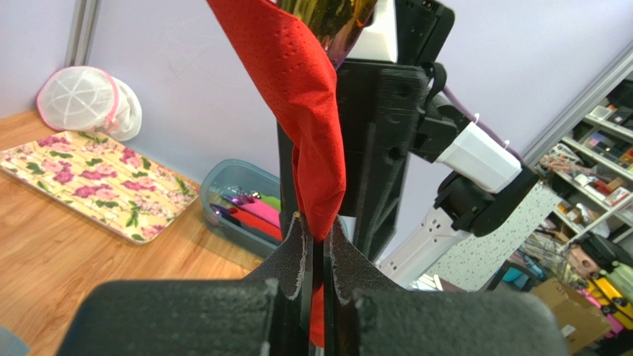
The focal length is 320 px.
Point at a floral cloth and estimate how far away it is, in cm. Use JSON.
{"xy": [111, 183], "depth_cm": 64.0}
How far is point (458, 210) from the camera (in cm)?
48.9
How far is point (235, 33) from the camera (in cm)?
8.9
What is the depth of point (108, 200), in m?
0.606
